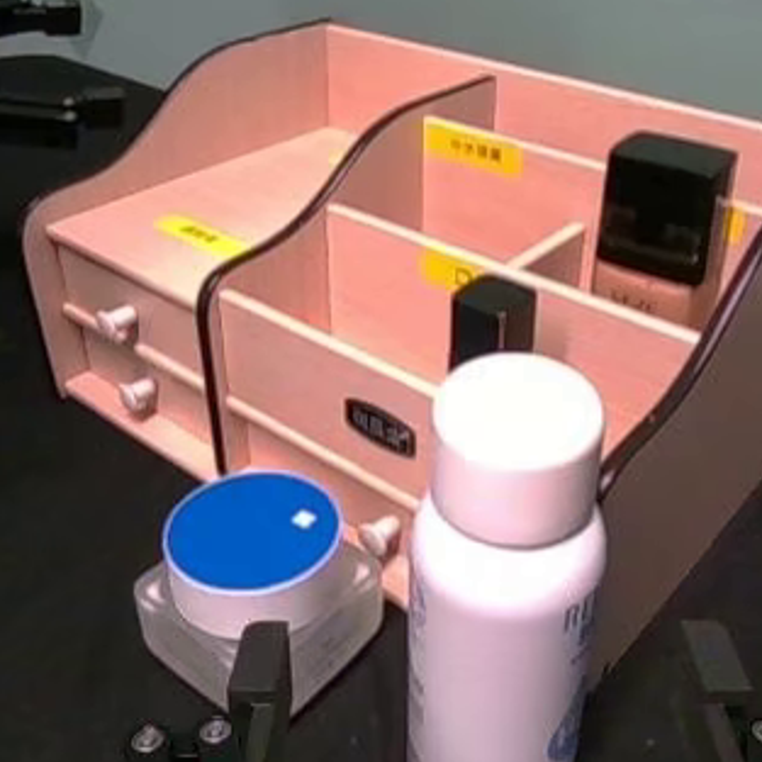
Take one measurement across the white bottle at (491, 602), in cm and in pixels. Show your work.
Real size ≈ 4.1 cm
Edges: (407, 599), (594, 607)
Apparent size = √((594 − 407)² + (607 − 599)²) = 187 px
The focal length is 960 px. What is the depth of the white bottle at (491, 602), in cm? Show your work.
Distance = focal length × real size ÷ apparent size = 960 × 4.1 ÷ 187 = 21.0 cm
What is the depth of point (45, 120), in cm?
43.3
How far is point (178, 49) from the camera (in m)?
0.806
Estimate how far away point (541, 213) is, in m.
0.382
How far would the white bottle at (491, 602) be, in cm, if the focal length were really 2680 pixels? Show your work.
Distance = focal length × real size ÷ apparent size = 2680 × 4.1 ÷ 187 = 58.8 cm
